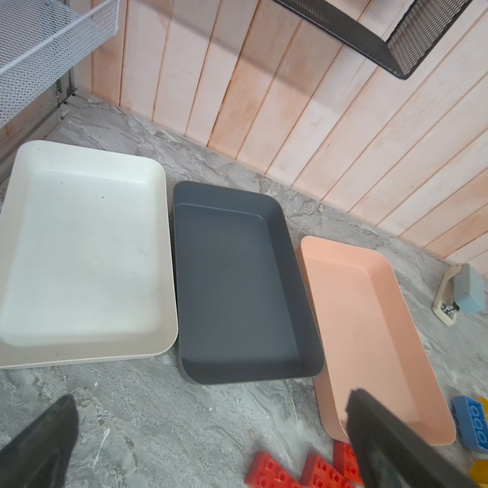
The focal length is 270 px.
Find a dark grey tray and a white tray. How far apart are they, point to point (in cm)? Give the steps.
Dark grey tray: pixel (249, 331), depth ~ 36.5 cm
White tray: pixel (75, 299), depth ~ 31.4 cm
Gap across the image ~ 21.1 cm
Depth gap = 36.5 - 31.4 = 5.1 cm
Total distance = sqrt(gap across the image**2 + depth gap**2) = sqrt(21.1**2 + 5.1**2) = 21.7 cm
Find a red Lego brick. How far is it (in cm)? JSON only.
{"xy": [319, 473], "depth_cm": 29.4}
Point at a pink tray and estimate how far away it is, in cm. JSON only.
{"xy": [373, 349], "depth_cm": 41.9}
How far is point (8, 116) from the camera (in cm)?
24.4
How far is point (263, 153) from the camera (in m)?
0.564
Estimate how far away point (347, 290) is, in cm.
46.4
